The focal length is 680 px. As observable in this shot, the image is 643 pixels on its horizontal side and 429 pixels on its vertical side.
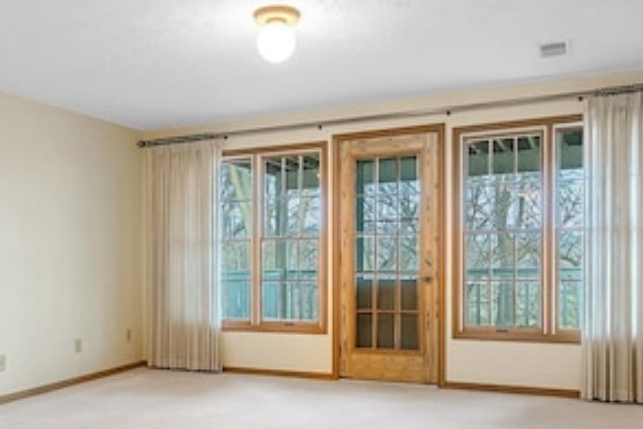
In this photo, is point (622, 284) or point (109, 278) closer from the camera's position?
point (622, 284)

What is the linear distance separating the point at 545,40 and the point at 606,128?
4.07ft

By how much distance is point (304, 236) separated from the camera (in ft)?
21.7

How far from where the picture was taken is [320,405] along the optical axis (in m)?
5.19

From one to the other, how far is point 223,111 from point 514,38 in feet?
9.28

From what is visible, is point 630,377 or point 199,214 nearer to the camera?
point 630,377

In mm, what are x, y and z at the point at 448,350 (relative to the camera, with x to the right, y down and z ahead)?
(1071, 1193, 5972)

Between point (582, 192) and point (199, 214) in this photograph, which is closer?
point (582, 192)

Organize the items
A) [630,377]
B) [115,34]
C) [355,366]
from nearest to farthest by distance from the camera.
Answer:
[115,34]
[630,377]
[355,366]

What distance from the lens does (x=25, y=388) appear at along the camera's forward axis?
5364 millimetres

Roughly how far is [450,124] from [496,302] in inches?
62.1

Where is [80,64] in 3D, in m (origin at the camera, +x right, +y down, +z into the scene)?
(-1.73, -1.06, 4.78)

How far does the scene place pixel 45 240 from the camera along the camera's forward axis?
570 centimetres

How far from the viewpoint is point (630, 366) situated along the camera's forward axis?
17.5 feet

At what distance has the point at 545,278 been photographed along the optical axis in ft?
18.9

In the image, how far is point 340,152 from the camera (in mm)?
6471

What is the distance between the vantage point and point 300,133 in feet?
21.8

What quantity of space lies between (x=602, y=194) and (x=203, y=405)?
3.47 m

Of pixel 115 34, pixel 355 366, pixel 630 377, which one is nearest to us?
pixel 115 34

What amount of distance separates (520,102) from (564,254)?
1285 mm

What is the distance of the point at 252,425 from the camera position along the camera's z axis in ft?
14.9

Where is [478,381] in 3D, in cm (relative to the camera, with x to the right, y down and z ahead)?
(131, 143, 586)

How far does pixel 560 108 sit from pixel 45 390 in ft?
15.9
